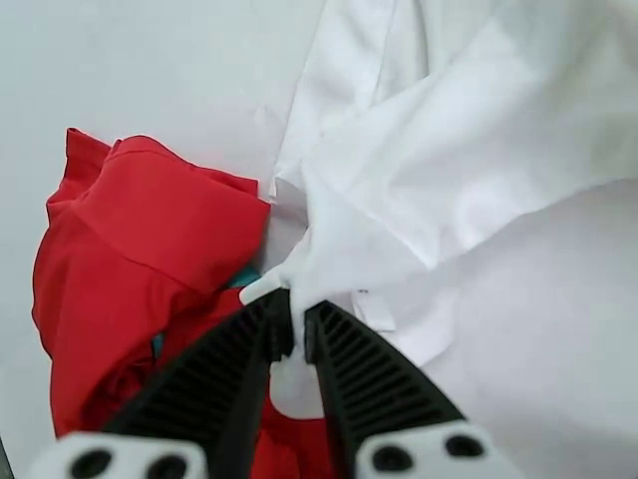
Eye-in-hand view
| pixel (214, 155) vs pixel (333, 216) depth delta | 110 mm |
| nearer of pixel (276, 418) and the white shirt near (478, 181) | The white shirt near (478, 181) |
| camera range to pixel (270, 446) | 231 mm |
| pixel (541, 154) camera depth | 172 mm |
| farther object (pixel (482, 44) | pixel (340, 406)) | Pixel (482, 44) |
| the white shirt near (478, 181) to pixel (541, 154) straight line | 25 mm |
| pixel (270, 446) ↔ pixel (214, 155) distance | 163 mm |
